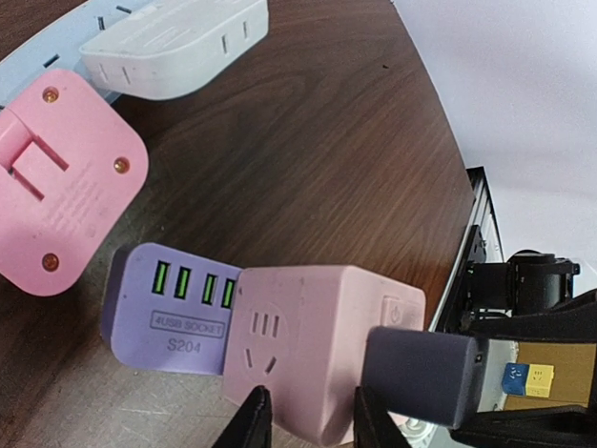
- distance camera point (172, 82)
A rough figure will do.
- About 8 cm
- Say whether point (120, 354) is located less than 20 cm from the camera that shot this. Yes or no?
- Yes
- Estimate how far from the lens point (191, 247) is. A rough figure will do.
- About 15 cm
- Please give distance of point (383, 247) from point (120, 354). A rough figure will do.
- About 22 cm
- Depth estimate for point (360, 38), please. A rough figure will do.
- About 28 cm
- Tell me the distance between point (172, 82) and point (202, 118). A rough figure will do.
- About 8 cm
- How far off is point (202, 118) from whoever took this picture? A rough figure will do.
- About 16 cm
